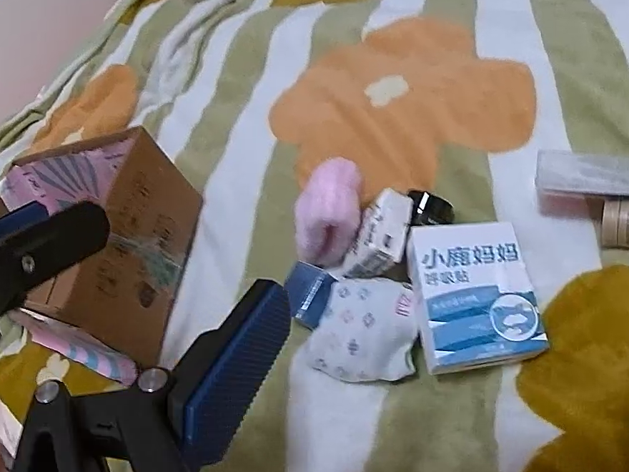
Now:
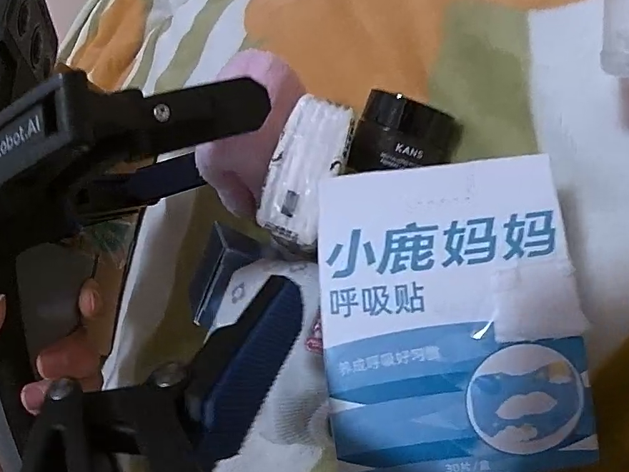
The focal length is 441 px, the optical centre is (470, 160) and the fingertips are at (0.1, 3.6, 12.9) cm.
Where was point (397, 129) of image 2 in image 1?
[427, 210]
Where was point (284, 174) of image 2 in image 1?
[383, 227]
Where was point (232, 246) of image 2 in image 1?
[327, 270]
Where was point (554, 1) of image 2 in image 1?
[502, 148]
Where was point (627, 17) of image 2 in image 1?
[543, 161]
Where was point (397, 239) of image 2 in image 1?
[453, 253]
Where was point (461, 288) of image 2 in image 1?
[483, 272]
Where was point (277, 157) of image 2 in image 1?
[378, 218]
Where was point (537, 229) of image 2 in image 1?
[509, 250]
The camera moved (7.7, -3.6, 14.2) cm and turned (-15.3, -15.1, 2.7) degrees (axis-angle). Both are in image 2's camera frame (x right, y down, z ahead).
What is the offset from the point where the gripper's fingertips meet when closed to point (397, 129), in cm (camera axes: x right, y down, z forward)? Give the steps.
Match in image 1: (427, 210)
Lens distortion: small
With the camera's turn undone = (427, 210) rotated by (15.3, 15.1, -2.7) degrees = (544, 90)
Shift in x = 544 - 397 = 147 px
Pixels from centre = 544 - 470 = 74 px
Depth = (focal length · move right - pixels from centre · move ahead) / shift = (441 · 7.7 - 74 · 14.2) / 147 = (3395.7 - 1050.8) / 147 = 2344.9 / 147 = 16.0 cm
Right of the camera = (x - centre x) · depth / focal length = (397 - 470) · 16.0 / 441 = -2.6 cm
Down from the camera = (y - centre y) · depth / focal length = (129 - 160) · 16.0 / 441 = -1.1 cm
Offset = (right, down, depth) - fingertips = (-2.6, -1.1, 16.0) - (0.1, 3.6, 12.9) = (-2.7, -4.7, 3.1) cm
Between the fingers? no
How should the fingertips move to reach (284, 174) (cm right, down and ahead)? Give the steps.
Match in image 1: (383, 227)
Lens distortion: small
With the camera's turn undone = (383, 227) rotated by (15.3, 15.1, -2.7) degrees = (502, 109)
Shift in x = 502 - 284 = 218 px
Pixels from centre = 502 - 470 = 32 px
Depth = (focal length · move right - pixels from centre · move ahead) / shift = (441 · 7.7 - 32 · 14.2) / 218 = (3395.7 - 454.4) / 218 = 2941.3 / 218 = 13.5 cm
Right of the camera ≈ -6.1 cm
Down from the camera ≈ 0.5 cm
Offset = (right, down, depth) - fingertips = (-6.1, 0.5, 13.5) - (0.1, 3.6, 12.9) = (-6.2, -3.1, 0.6) cm
Between the fingers? no
